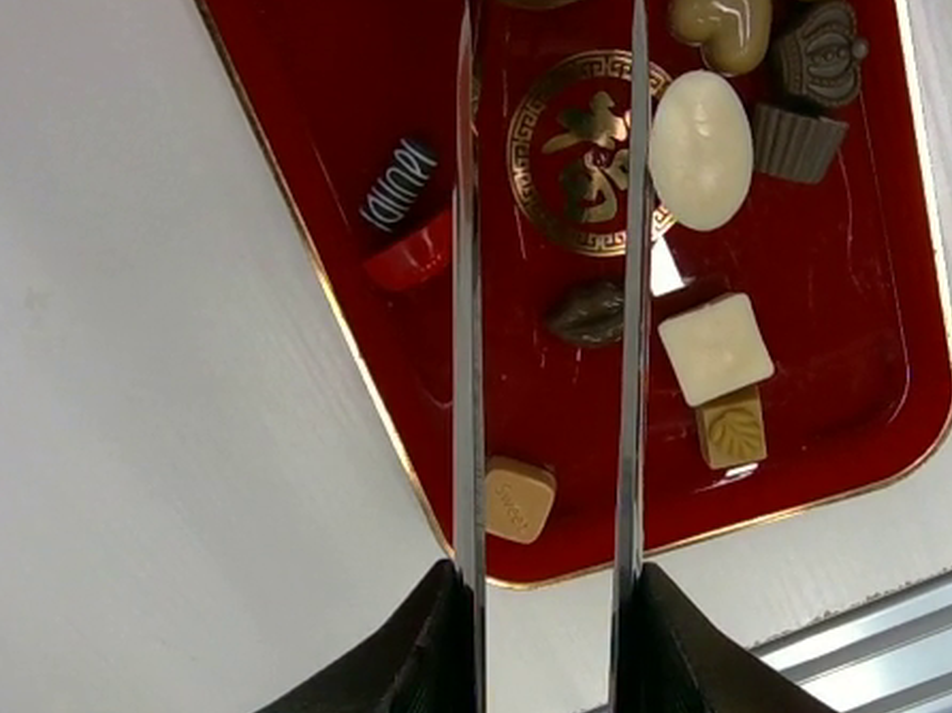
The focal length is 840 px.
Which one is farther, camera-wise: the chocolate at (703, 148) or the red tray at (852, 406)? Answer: Looks like the red tray.
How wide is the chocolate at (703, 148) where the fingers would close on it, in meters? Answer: It's about 0.027 meters across.
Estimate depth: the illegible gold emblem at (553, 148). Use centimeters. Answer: The illegible gold emblem at (553, 148) sits about 23.6 centimeters away.
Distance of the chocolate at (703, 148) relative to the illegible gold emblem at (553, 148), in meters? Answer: 0.043 meters or so.
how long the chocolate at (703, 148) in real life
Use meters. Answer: I make the chocolate at (703, 148) about 0.040 meters.
